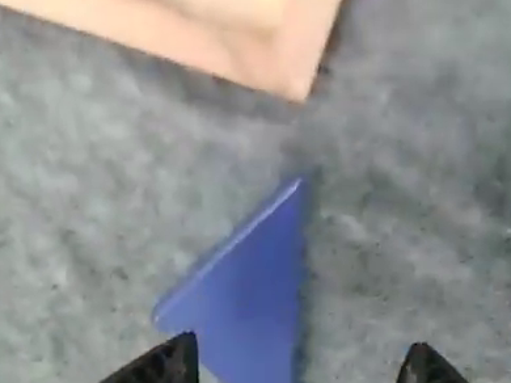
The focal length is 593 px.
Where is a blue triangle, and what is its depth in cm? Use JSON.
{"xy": [253, 300], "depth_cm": 14.5}
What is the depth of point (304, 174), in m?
0.138
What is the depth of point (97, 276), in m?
0.147
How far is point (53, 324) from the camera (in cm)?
15.2
